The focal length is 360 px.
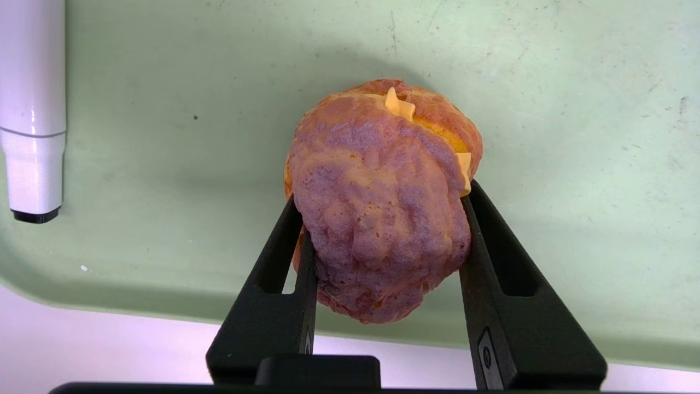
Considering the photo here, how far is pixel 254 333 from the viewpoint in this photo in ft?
0.254

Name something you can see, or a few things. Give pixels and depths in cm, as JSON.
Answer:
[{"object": "golden-brown cream puff", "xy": [383, 219], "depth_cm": 9.4}]

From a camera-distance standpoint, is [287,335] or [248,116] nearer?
[287,335]

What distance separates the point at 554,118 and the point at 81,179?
189mm

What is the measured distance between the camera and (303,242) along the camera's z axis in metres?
0.104

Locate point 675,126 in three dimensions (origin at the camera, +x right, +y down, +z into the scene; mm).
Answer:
(123, -28, 134)

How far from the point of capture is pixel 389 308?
0.110m

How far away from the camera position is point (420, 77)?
129mm

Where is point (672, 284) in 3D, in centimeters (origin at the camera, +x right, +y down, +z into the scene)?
(14.4, 3.8, 15.9)

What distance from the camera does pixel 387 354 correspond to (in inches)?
6.94

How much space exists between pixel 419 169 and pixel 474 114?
52 mm

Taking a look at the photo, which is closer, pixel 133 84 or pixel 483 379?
pixel 483 379

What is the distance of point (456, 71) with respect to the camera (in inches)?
5.03

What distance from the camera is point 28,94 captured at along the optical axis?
11.8cm

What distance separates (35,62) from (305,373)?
0.133 metres

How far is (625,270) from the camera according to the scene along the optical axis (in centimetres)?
15.7

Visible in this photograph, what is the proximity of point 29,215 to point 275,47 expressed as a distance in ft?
0.373
